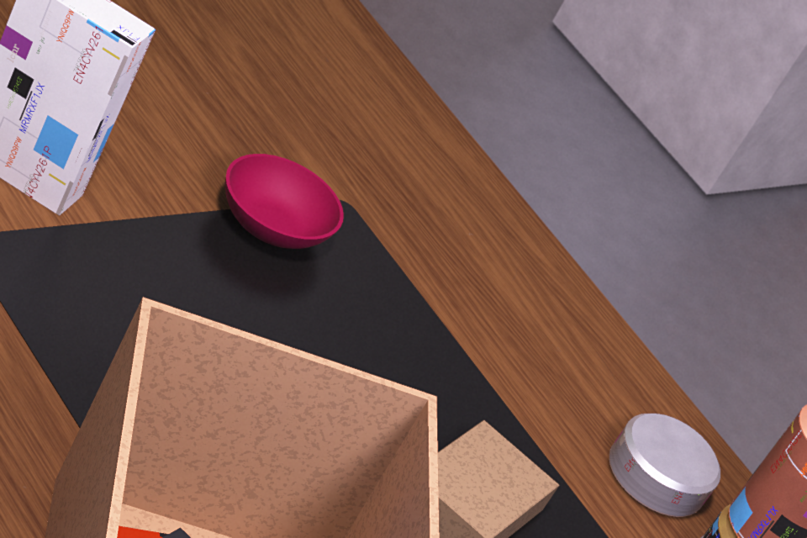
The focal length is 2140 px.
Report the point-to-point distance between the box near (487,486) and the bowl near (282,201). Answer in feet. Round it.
~1 ft
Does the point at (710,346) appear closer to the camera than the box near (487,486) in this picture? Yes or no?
No
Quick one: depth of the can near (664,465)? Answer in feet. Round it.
~5 ft
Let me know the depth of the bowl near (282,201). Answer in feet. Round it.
~6 ft
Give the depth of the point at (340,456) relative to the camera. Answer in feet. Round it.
~5 ft
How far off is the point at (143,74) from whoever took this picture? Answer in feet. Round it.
~6 ft
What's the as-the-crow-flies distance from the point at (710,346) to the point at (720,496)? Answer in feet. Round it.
~5 ft
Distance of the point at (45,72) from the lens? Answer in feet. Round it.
~5 ft
